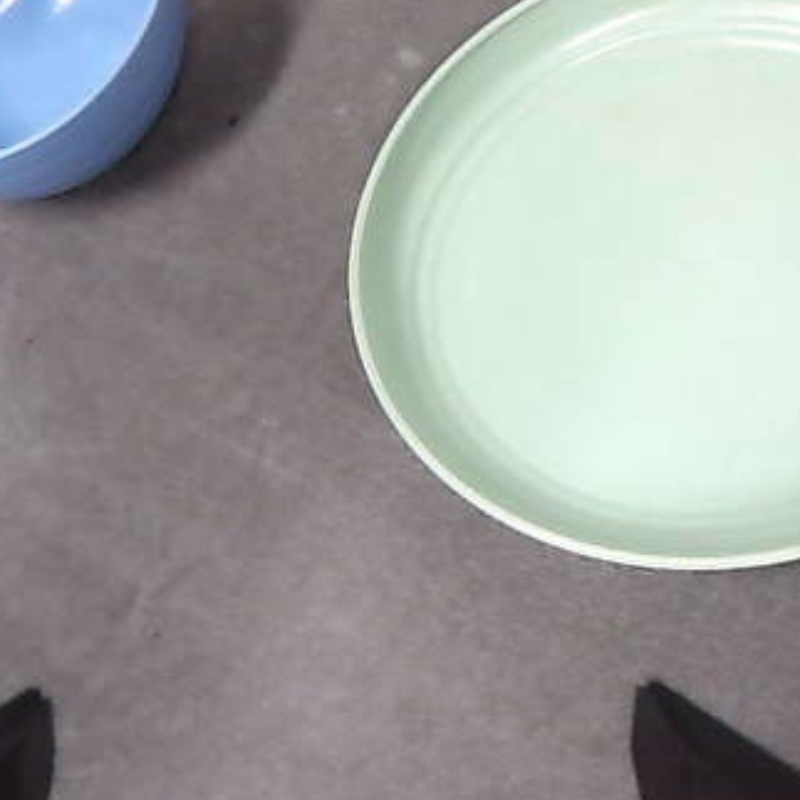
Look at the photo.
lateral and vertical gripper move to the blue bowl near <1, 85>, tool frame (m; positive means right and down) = (-0.136, -0.048)
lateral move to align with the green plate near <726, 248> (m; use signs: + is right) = +0.115
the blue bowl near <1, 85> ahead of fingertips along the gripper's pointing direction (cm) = 36.7
